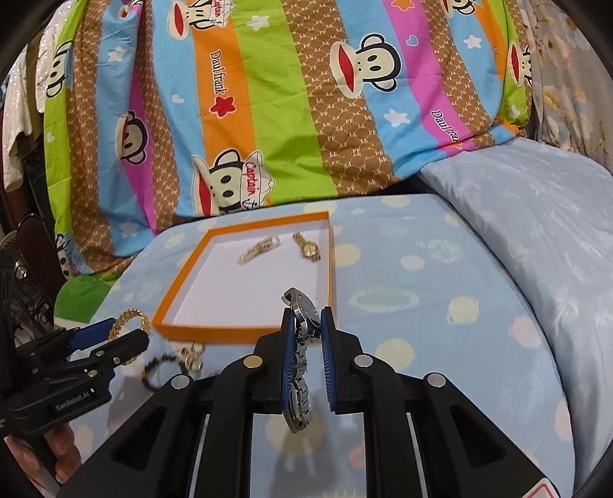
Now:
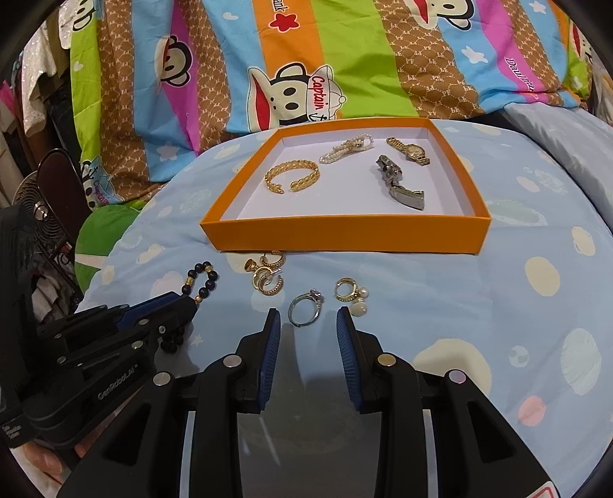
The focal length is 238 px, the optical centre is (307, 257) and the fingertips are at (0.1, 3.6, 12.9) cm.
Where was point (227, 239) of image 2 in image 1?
[168, 333]
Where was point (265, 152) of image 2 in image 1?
[199, 251]
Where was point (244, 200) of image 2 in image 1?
[180, 300]
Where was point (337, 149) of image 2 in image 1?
[250, 251]
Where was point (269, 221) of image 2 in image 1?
[194, 328]
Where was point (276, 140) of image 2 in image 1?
[208, 239]
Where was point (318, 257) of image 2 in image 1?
[227, 347]
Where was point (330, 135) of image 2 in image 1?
[249, 233]
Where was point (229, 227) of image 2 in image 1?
[168, 328]
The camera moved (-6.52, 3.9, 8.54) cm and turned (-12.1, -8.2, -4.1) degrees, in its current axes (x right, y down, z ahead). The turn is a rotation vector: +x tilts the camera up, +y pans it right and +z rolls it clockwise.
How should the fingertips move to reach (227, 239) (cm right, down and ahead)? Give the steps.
Same point in image 1: (168, 333)
Lens distortion: too large to triangulate
Depth by eye ~ 18.0 cm
Right of the camera ~ -6.4 cm
Down from the camera ~ -1.4 cm
Offset = (right, down, depth) - fingertips = (-6.4, -1.4, 18.0) - (0.1, 3.6, 12.9) = (-6.5, -5.0, 5.1) cm
Is that point where the fingertips would close? no
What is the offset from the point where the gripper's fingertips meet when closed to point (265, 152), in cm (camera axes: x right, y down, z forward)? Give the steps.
Same point in image 1: (199, 251)
Lens distortion: too large to triangulate
Depth by eye ~ 26.6 cm
Right of the camera ~ -5.1 cm
Down from the camera ~ -12.7 cm
Offset = (right, down, depth) - fingertips = (-5.1, -12.7, 26.6) - (0.1, 3.6, 12.9) = (-5.2, -16.3, 13.7) cm
Is that point where the fingertips would close? no
